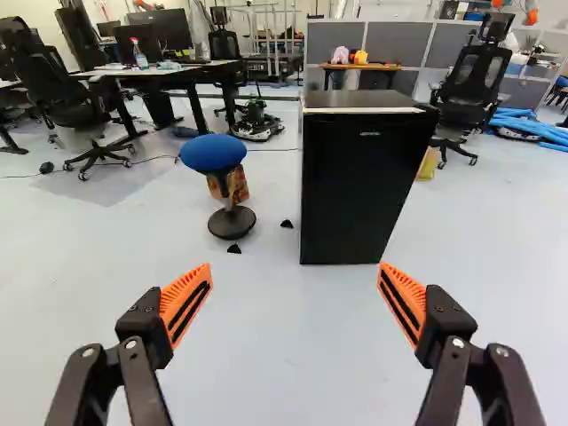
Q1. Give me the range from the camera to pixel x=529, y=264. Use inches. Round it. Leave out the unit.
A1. 47

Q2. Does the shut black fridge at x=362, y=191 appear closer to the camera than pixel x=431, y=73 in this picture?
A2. yes

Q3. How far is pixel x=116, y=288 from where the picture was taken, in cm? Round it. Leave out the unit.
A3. 109

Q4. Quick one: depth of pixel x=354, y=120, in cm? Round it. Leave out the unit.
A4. 71

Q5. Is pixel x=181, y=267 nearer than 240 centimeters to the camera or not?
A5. yes

